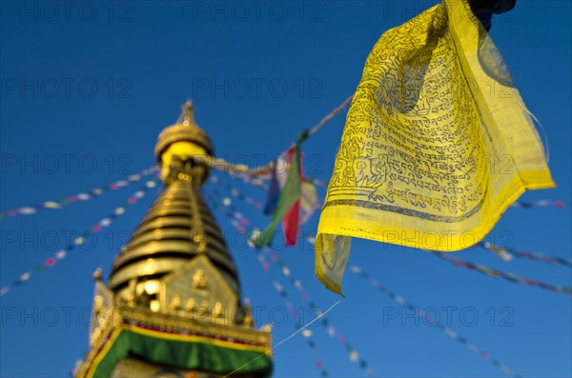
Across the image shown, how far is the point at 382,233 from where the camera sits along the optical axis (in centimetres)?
290

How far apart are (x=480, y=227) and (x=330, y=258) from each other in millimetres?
718

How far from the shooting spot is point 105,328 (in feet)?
39.4

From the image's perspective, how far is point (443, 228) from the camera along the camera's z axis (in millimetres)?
2990

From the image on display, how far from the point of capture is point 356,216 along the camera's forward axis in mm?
2881

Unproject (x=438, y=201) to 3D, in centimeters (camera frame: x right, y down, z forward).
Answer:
(72, 6, 306)

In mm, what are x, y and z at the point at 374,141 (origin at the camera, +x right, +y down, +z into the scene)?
(420, -227, 3088)

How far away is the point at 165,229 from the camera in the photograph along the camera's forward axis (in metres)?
15.1

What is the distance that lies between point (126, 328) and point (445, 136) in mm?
9404

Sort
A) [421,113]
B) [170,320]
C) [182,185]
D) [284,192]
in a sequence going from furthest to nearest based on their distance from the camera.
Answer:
1. [182,185]
2. [170,320]
3. [284,192]
4. [421,113]

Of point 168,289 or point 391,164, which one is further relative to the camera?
point 168,289

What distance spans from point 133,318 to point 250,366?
2.34 metres

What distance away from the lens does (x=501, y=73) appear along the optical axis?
293 centimetres

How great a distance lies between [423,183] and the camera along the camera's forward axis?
10.2 ft

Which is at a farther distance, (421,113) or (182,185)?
(182,185)

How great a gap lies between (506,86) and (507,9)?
337 millimetres

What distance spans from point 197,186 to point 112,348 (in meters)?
6.62

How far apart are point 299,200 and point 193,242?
619cm

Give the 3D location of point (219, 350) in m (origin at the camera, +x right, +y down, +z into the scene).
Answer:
(-1.24, 3.03, 12.12)

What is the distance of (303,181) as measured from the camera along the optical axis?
1088 centimetres

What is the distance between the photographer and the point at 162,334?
11.8 m

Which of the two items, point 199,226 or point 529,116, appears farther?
point 199,226

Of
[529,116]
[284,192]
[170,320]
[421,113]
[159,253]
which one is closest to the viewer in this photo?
[529,116]
